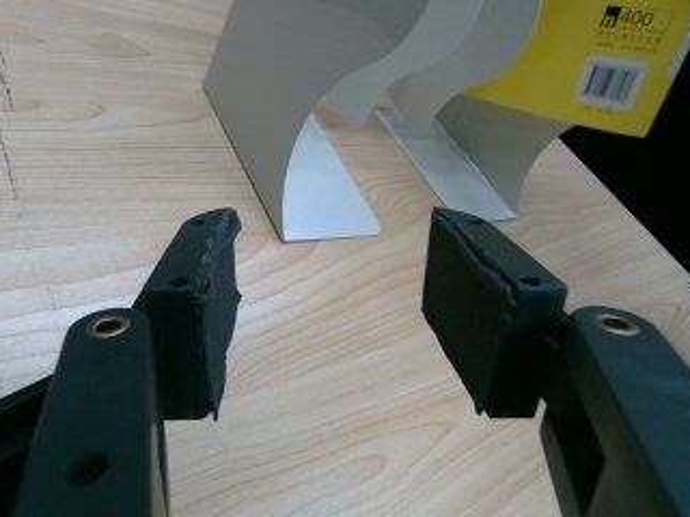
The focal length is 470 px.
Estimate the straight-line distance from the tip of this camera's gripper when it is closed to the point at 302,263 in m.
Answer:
0.150

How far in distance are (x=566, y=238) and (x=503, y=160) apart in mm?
100

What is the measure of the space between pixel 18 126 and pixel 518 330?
24.5 centimetres

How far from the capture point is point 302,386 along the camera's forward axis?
212 mm

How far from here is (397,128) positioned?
1.385 feet

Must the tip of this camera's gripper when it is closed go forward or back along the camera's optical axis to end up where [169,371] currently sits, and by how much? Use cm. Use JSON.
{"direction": "back", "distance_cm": 3.2}

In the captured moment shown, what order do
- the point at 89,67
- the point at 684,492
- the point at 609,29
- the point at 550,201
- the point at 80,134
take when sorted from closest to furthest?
the point at 684,492 < the point at 80,134 < the point at 89,67 < the point at 609,29 < the point at 550,201

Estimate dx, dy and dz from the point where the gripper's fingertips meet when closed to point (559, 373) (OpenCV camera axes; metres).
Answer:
(0.036, 0.017, -0.033)

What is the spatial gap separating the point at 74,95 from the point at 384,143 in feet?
0.772

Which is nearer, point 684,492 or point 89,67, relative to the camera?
point 684,492

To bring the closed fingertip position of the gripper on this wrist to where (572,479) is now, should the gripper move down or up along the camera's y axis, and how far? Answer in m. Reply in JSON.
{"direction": "down", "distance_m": 0.030}

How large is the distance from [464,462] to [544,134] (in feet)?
0.934

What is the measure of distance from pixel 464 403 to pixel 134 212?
0.199 meters

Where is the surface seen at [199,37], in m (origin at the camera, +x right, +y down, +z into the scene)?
(-0.112, -0.170, 0.349)

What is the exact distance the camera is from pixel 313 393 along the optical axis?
21.3 cm

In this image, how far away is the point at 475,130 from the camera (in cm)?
44.8

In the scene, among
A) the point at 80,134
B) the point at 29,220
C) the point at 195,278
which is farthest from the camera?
the point at 80,134

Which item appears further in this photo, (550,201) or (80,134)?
(550,201)

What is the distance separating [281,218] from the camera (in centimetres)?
25.8

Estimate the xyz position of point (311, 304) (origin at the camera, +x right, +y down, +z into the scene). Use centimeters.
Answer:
(-1.8, 2.4, 24.5)

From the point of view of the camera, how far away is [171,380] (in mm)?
81

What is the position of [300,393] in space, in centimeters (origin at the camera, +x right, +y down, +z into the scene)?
(-2.0, 6.1, 21.0)

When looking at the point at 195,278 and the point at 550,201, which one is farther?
the point at 550,201

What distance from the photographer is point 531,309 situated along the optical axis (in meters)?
0.080

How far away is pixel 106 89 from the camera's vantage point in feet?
0.864

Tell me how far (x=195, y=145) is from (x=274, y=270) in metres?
0.095

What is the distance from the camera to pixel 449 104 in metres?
0.465
